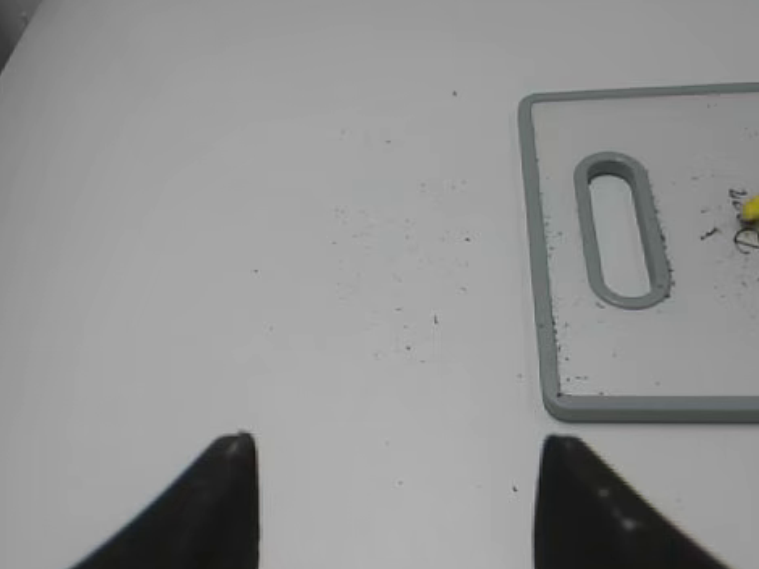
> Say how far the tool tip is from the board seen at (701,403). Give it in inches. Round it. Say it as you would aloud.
eleven inches
